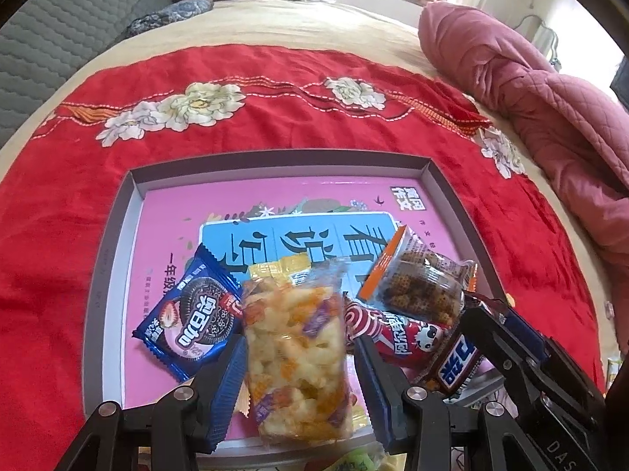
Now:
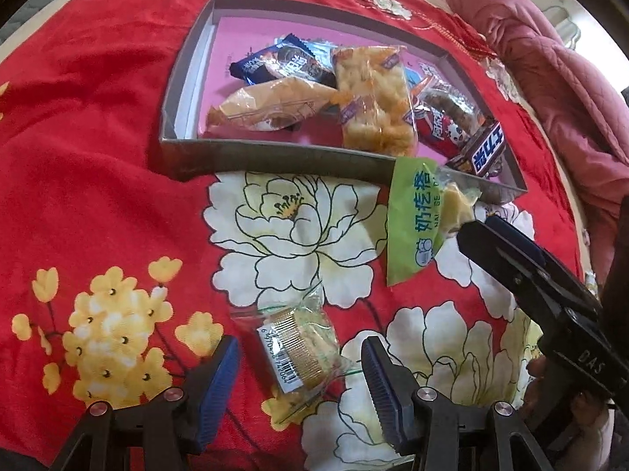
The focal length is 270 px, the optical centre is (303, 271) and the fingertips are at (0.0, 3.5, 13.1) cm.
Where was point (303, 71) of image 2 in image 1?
[210, 327]
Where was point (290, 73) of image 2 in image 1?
[193, 339]
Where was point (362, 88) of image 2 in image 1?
[278, 375]
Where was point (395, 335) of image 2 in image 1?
out of view
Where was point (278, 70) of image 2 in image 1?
[178, 340]
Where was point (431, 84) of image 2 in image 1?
[401, 250]
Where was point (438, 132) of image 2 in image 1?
[402, 348]
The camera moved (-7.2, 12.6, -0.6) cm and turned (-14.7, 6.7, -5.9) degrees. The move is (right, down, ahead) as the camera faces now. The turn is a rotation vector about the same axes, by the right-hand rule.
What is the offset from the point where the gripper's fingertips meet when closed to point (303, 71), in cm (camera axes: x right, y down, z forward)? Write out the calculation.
Match in image 1: (210, 327)
Lens distortion: too large to triangulate
Depth by eye ≈ 14.8 cm
Right of the camera ≈ 0.0 cm
Down from the camera ≈ -13.7 cm
Offset = (right, down, depth) − fingertips = (0.0, -13.7, 14.8) − (0.0, 3.5, 13.1) = (0.0, -17.2, 1.7) cm
If I closed now, would that point be between the fingertips? no
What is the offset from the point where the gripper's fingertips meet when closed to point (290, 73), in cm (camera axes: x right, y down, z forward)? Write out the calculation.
Match in image 1: (193, 339)
Lens distortion: too large to triangulate
Depth by eye ≈ 14.2 cm
Right of the camera ≈ -0.8 cm
Down from the camera ≈ -13.0 cm
Offset = (right, down, depth) − fingertips = (-0.8, -13.0, 14.2) − (0.0, 3.5, 13.1) = (-0.8, -16.5, 1.1) cm
If I closed now, would that point be between the fingertips? no
